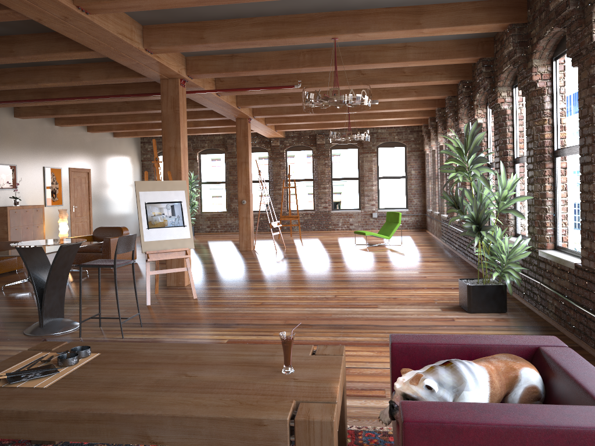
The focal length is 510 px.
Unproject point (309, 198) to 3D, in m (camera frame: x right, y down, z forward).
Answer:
(0.39, -0.01, 16.81)

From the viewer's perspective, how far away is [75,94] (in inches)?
369

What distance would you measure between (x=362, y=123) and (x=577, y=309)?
10.5 m

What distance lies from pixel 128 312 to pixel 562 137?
16.9 feet

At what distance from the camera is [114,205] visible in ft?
50.8

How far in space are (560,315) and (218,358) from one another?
369 centimetres

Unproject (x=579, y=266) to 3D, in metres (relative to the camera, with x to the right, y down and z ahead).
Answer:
(2.42, 0.58, 4.43)

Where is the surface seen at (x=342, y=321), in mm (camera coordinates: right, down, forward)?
(472, 1282, 5396)

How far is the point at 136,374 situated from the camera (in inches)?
94.6

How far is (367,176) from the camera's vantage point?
1640 centimetres

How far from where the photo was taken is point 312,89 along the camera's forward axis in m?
5.67

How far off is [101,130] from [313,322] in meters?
10.7

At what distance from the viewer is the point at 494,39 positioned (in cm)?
691

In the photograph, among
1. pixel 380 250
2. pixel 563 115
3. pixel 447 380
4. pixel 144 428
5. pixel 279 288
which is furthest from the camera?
pixel 380 250

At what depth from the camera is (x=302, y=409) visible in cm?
197

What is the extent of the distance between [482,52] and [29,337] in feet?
21.1

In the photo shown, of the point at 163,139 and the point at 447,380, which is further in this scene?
the point at 163,139

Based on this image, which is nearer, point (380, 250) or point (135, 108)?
point (135, 108)

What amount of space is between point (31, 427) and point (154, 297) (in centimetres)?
499

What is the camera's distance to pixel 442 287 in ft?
23.2

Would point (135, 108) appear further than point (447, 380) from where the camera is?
Yes

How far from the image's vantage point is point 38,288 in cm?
526

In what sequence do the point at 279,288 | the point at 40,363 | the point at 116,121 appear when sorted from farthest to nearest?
the point at 116,121, the point at 279,288, the point at 40,363
